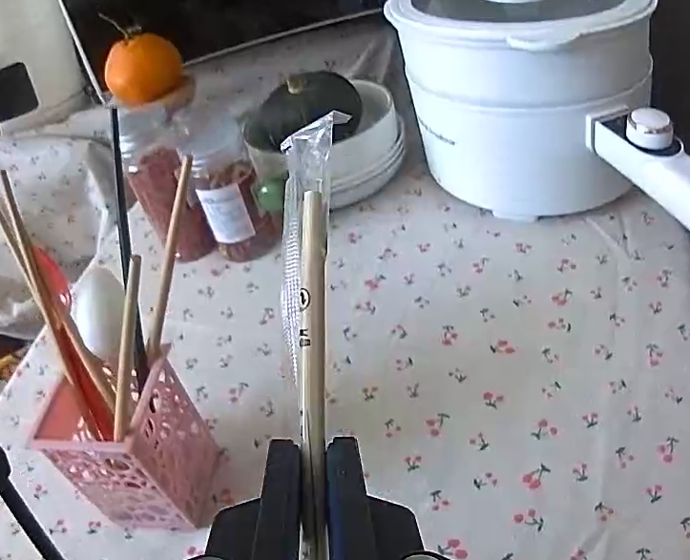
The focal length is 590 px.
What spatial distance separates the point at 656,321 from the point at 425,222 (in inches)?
8.84

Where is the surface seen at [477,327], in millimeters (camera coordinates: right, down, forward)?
(97, 35, 424)

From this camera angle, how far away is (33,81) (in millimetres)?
681

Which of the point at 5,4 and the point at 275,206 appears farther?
the point at 5,4

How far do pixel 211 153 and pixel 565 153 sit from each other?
0.284m

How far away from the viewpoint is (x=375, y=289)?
1.569 ft

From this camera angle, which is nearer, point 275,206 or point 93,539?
point 93,539

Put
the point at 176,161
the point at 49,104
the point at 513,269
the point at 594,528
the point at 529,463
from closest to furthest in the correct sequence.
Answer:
the point at 594,528 → the point at 529,463 → the point at 513,269 → the point at 176,161 → the point at 49,104

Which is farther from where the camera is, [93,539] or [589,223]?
[589,223]

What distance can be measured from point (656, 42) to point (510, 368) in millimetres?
421

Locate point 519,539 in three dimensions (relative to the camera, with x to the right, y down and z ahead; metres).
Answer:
(0.099, 0.144, 0.296)

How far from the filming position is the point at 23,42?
0.648m

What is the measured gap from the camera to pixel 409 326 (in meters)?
0.440

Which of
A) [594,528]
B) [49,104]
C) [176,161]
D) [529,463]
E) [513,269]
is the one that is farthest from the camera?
[49,104]

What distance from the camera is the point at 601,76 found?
39.0 centimetres

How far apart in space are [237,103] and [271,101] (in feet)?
0.601

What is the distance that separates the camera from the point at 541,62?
1.247 ft

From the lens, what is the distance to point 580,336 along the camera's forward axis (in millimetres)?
395

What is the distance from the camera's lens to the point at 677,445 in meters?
0.311

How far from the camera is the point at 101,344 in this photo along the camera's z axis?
322 mm

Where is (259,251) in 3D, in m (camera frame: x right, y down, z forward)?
(-0.079, -0.027, 0.540)

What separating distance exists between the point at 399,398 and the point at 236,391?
122 mm

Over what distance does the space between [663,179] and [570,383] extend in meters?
0.151
